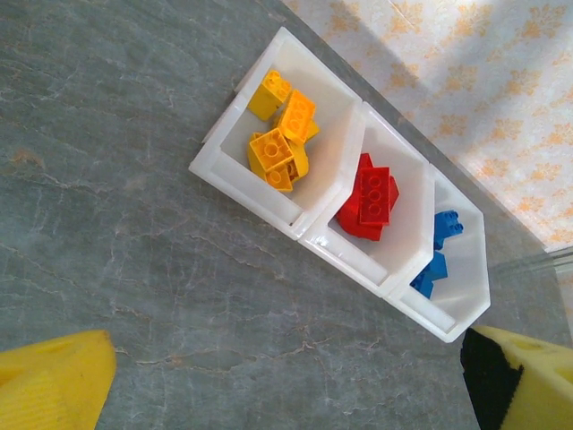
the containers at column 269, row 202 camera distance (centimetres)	31.6
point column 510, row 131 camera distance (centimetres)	64.6
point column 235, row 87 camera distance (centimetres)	40.2
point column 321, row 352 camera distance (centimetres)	33.9
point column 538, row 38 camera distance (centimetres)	51.8
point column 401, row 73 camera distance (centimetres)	60.6
